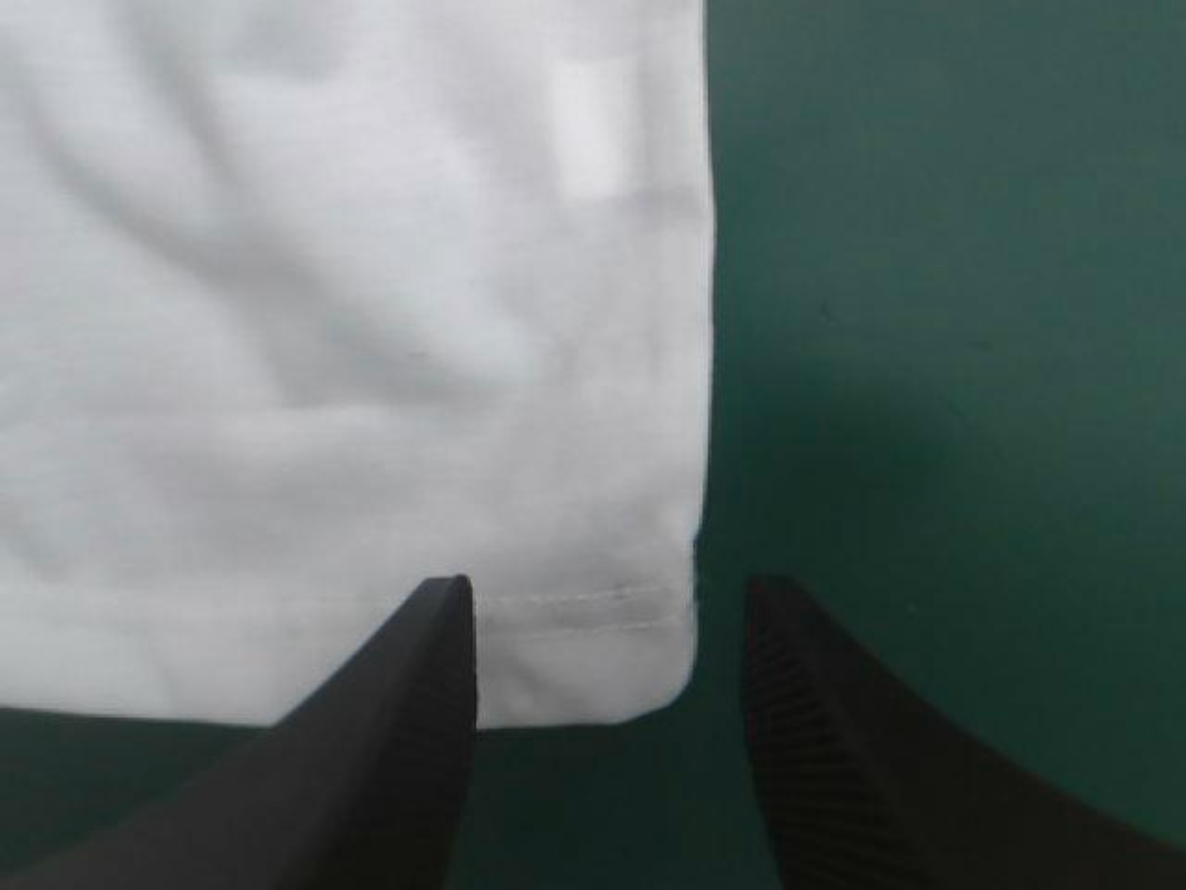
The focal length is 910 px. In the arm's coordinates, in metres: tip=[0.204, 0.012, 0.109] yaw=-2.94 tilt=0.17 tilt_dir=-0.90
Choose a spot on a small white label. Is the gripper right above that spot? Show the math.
Small white label: at (593, 130)
Where the gripper would land: (612, 556)
Offset right in the picture ~ -0.004 m
Offset up in the picture ~ 0.068 m
Picture right, in the arm's axes = (cos(yaw), sin(yaw)) = (cos(-2.94), sin(-2.94)) = (-0.980, -0.200)
Picture up, in the arm's axes = (-sin(yaw), cos(yaw)) = (0.200, -0.980)
Move = offset right * picture right + offset up * picture up = -0.004 * (-0.980, -0.200) + 0.068 * (0.200, -0.980) = (0.018, -0.066) m
Goal = tip + move = (0.204, 0.012) + (0.018, -0.066) = (0.222, -0.054) m
Length of the move = sqrt(0.018**2 + (-0.066)**2) = 0.068 m
Lined up (within 0.02 m)? 0.068 >= 0.02, so no
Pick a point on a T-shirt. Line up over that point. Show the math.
T-shirt: at (373, 334)
Where the gripper would land: (612, 556)
Offset right in the picture ~ -0.037 m
Offset up in the picture ~ 0.037 m
Picture right, in the arm's axes = (cos(yaw), sin(yaw)) = (cos(-2.94), sin(-2.94)) = (-0.980, -0.200)
Picture up, in the arm's axes = (-sin(yaw), cos(yaw)) = (0.200, -0.980)
Move = offset right * picture right + offset up * picture up = -0.037 * (-0.980, -0.200) + 0.037 * (0.200, -0.980) = (0.044, -0.029) m
Goal = tip + move = (0.204, 0.012) + (0.044, -0.029) = (0.248, -0.017) m
Length of the move = sqrt(0.044**2 + (-0.029)**2) = 0.053 m
Lined up already (within 0.02 m)? 0.053 >= 0.02, so no
